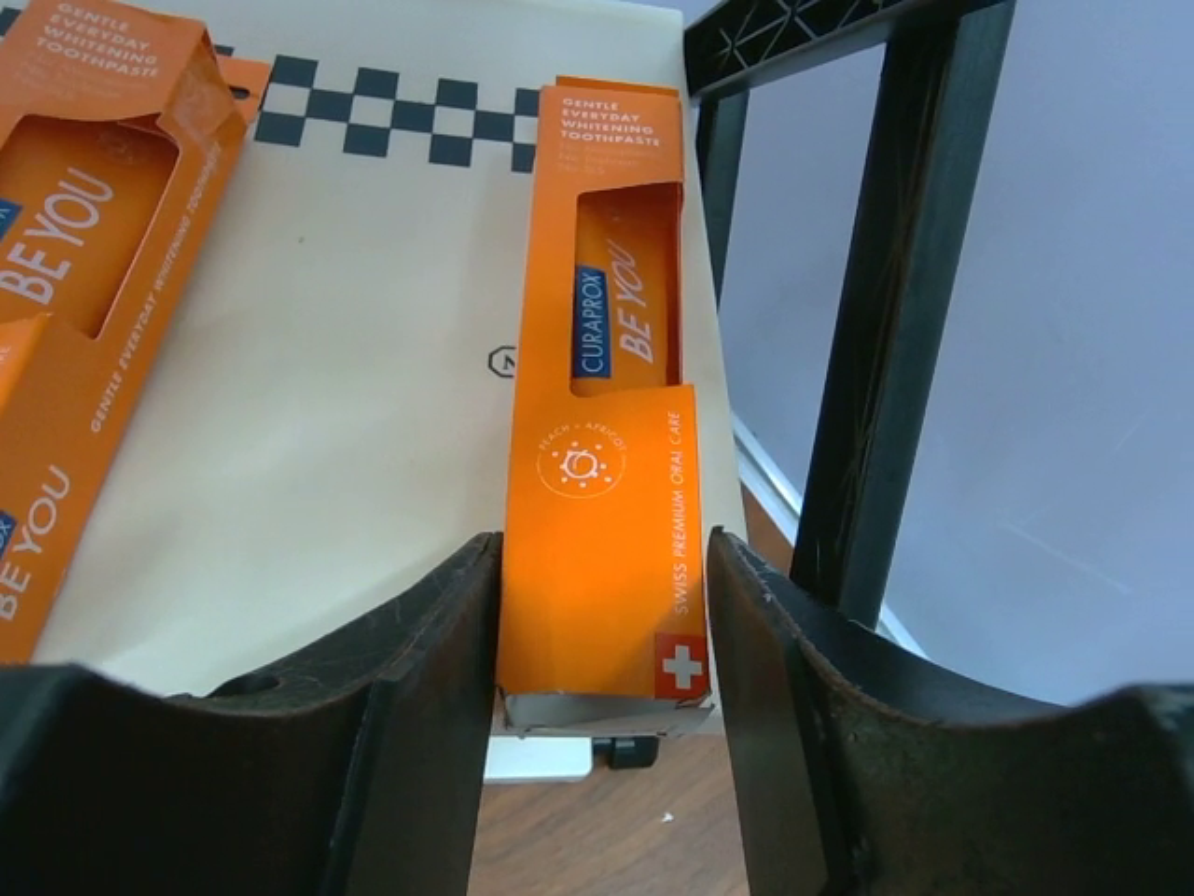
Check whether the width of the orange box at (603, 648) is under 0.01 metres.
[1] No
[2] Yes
1
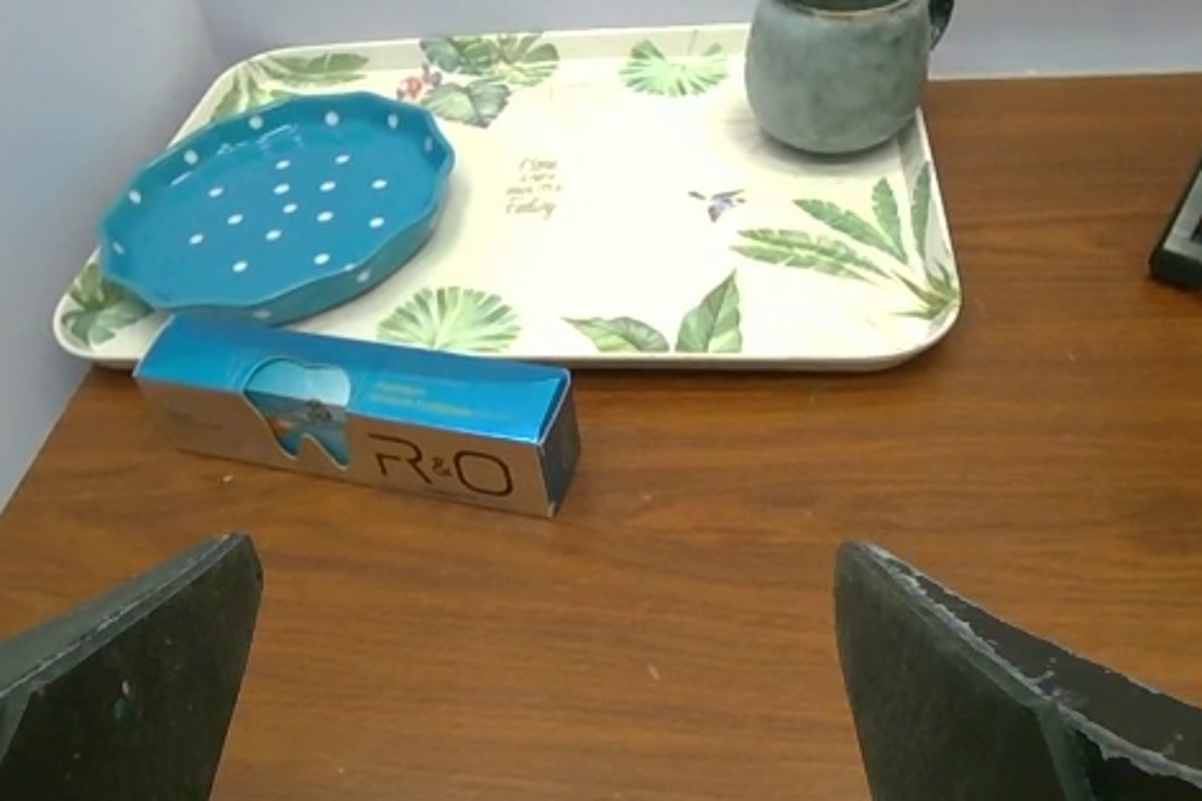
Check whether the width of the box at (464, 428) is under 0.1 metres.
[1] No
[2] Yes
2
